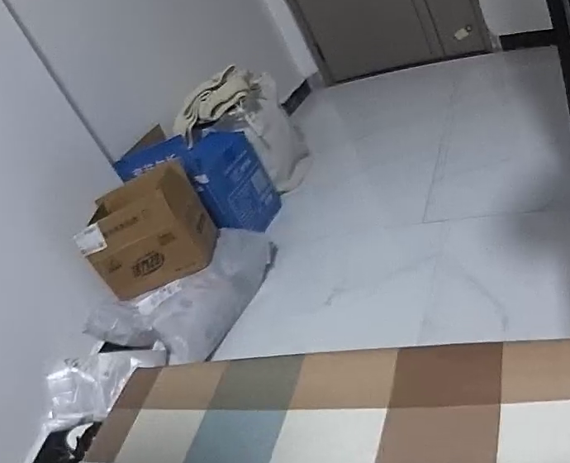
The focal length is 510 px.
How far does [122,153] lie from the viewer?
1406 mm

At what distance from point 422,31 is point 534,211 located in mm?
1472

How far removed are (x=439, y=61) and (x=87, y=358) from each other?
200.2 cm

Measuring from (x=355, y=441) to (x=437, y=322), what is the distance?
68.4 centimetres

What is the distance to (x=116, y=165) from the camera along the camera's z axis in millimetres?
1366

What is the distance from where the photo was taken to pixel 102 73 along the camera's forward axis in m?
1.387

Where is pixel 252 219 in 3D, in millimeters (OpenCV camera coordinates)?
(-88, -34, 1398)

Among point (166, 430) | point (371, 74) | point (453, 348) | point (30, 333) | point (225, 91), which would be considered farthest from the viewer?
point (371, 74)

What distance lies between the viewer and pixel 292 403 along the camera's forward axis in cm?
29.1

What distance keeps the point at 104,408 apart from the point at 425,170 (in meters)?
1.016

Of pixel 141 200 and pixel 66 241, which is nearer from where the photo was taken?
pixel 141 200

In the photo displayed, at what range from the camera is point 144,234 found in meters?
1.111

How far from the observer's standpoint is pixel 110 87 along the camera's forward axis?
140.7 centimetres

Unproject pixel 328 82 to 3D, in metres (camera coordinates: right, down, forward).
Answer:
(0.203, -0.771, 2.519)

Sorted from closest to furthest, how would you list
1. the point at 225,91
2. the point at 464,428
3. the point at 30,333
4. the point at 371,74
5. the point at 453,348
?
the point at 464,428
the point at 453,348
the point at 30,333
the point at 225,91
the point at 371,74

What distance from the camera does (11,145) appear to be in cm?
108.6

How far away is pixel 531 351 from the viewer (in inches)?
9.66

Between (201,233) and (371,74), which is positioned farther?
(371,74)

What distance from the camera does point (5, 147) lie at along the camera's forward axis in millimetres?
1069

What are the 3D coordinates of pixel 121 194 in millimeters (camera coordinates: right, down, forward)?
(-405, -109, 1237)

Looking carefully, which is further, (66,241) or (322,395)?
(66,241)

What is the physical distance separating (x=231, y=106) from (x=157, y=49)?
42.4 cm

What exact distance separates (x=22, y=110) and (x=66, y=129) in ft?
0.465
